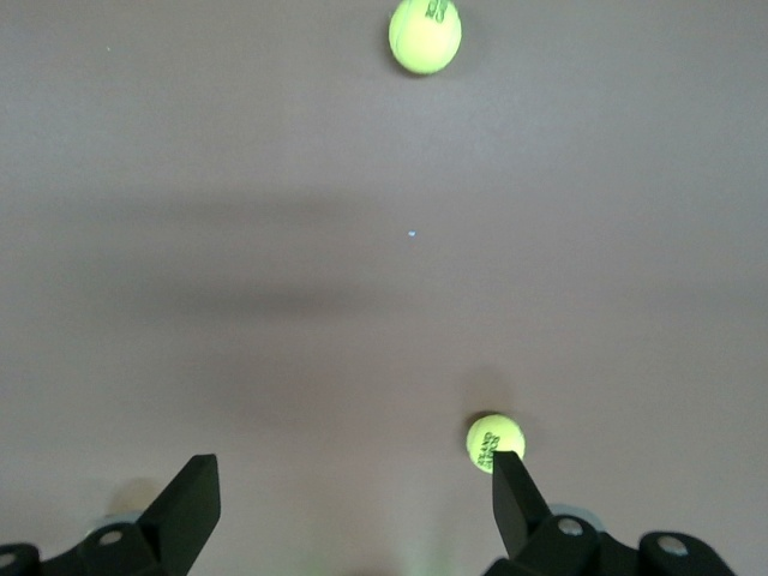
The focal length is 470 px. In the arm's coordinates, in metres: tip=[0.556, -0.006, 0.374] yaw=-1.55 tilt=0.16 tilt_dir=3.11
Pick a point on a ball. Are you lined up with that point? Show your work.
Ball: at (425, 27)
Going straight down, the gripper lands at: (376, 251)
Offset right in the picture: about 0.049 m
Offset up in the picture: about 0.215 m
Picture right, in the arm's axes = (cos(yaw), sin(yaw)) = (cos(-1.55), sin(-1.55)) = (0.021, -1.000)
Picture up, in the arm's axes = (-sin(yaw), cos(yaw)) = (1.000, 0.021)
Move = offset right * picture right + offset up * picture up = 0.049 * (0.021, -1.000) + 0.215 * (1.000, 0.021) = (0.216, -0.044) m
New position = tip + move = (0.556, -0.006) + (0.216, -0.044) = (0.772, -0.050) m
Distance to move = sqrt(0.216^2 + (-0.044)^2) = 0.220 m
Lined up (within 0.02 m)? 0.220 >= 0.02, so no
